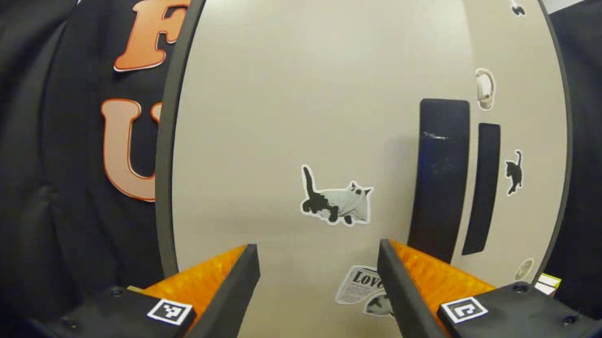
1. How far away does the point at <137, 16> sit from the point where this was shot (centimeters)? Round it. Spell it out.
fifty-five centimetres
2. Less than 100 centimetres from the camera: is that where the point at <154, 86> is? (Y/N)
Y
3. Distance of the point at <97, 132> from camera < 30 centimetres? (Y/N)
N
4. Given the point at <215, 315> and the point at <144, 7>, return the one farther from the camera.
the point at <144, 7>
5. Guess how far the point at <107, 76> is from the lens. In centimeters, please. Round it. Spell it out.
fifty-six centimetres
